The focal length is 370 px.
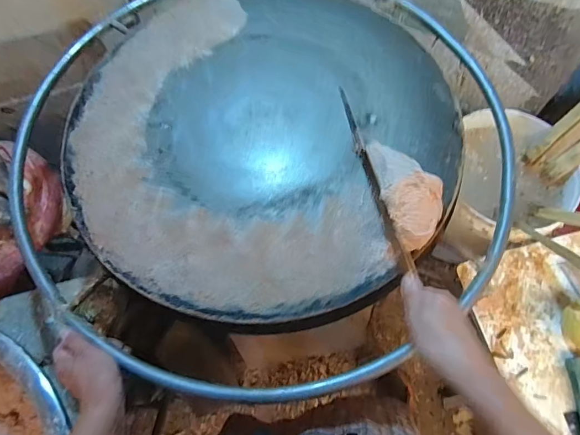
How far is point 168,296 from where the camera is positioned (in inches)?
20.22

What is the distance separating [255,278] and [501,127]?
0.483 meters

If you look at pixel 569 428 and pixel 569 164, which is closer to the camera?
pixel 569 428

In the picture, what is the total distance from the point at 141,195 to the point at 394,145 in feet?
1.307

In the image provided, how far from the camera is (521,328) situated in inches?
25.95

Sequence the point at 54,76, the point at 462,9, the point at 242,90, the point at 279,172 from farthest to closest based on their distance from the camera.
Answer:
1. the point at 462,9
2. the point at 54,76
3. the point at 242,90
4. the point at 279,172

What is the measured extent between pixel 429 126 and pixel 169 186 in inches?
16.56

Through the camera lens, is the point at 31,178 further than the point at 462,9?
No

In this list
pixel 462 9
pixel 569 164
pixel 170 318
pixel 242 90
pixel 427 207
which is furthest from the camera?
pixel 170 318

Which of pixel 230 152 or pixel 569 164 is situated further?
pixel 569 164

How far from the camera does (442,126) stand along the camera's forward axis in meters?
0.594

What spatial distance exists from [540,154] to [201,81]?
0.717 m

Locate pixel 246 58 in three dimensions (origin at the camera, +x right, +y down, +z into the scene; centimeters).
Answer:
(-7.8, -28.5, 65.8)

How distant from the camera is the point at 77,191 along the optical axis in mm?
565

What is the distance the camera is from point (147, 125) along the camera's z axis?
0.610 metres

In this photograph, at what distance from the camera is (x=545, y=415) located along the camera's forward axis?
60.8 centimetres

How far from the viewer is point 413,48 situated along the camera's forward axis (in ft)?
2.146

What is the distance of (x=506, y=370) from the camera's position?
634 mm

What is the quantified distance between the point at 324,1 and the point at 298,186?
41.1cm

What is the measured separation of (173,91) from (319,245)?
36.8 cm

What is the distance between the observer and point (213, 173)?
57.2 centimetres

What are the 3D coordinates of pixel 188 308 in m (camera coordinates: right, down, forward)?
(-0.136, 0.122, 0.509)

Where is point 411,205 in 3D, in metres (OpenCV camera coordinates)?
(0.158, -0.017, 0.484)
